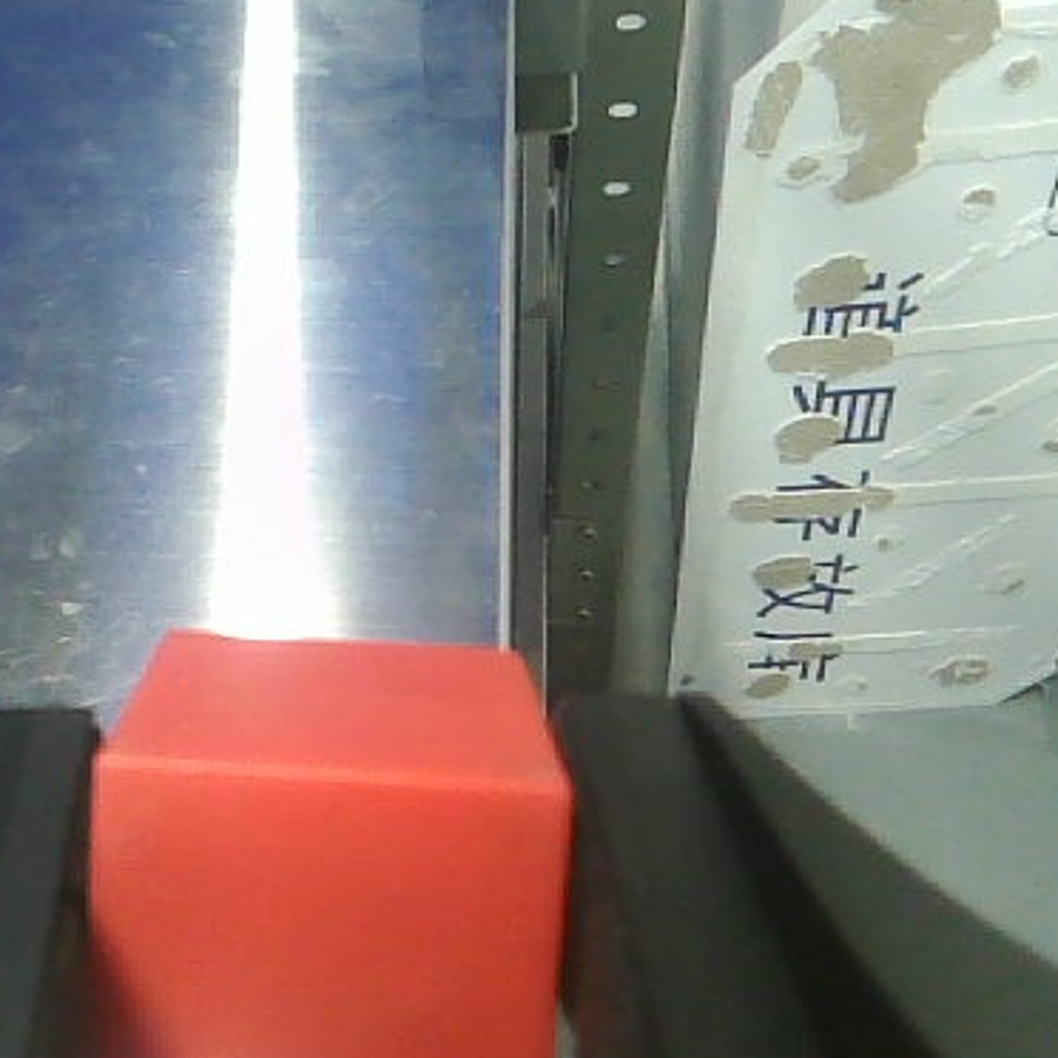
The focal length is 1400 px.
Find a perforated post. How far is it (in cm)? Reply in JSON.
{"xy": [624, 209], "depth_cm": 72.7}
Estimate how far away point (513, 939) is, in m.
0.097
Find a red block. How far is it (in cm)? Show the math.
Pixel: (331, 863)
Edges: (90, 887), (568, 899)
Size in pixels = √((568 − 90)² + (899 − 887)²) = 478 px
Real size ≈ 3.3 cm
Depth = focal length × real size ÷ size in pixels = 1400 × 3.3 ÷ 478 = 9.7 cm
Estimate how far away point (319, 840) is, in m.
0.095
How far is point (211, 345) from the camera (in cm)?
34.8
